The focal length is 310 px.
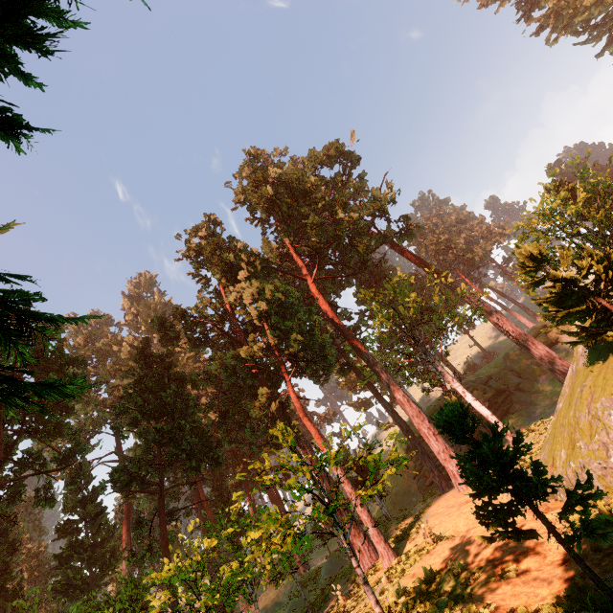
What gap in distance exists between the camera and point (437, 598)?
8164 millimetres

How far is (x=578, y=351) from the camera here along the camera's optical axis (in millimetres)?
11508

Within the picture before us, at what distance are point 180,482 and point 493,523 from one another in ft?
139

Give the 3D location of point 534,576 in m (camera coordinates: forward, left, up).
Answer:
(7.08, -5.28, -6.23)

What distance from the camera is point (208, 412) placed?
2469 cm

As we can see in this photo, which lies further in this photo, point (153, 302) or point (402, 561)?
point (153, 302)

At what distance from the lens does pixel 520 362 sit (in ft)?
129

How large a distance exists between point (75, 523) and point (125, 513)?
1405 centimetres

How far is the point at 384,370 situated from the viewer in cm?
2264

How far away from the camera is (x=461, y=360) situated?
76.5 metres

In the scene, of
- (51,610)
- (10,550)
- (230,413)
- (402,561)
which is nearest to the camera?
(402,561)

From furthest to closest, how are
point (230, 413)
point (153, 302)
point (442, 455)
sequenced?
point (153, 302), point (230, 413), point (442, 455)

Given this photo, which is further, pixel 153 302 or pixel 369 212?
pixel 153 302

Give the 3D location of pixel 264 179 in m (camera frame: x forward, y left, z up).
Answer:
(33.62, 4.57, 13.92)

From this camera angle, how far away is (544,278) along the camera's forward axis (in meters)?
10.3

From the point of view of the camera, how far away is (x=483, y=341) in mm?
75375

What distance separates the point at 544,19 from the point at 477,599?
74666mm

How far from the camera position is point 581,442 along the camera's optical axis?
8539mm

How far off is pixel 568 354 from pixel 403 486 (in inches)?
982

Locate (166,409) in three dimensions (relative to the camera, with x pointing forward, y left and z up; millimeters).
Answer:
(23531, 10773, -7905)

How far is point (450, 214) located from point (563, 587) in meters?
74.8

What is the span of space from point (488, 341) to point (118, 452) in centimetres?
7860

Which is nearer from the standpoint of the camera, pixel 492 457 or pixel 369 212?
pixel 492 457
